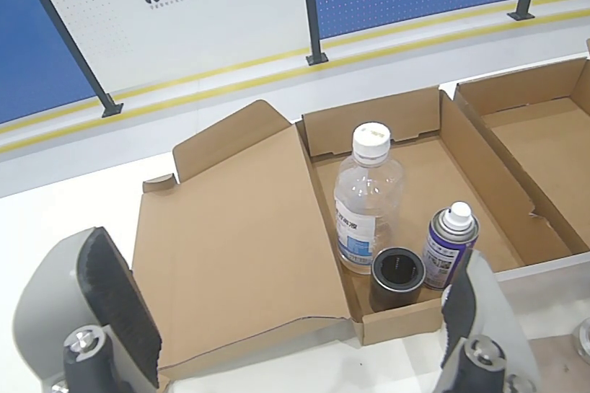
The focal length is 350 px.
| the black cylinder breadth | 4.7 cm |
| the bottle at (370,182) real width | 6.1 cm |
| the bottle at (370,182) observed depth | 29.8 cm |
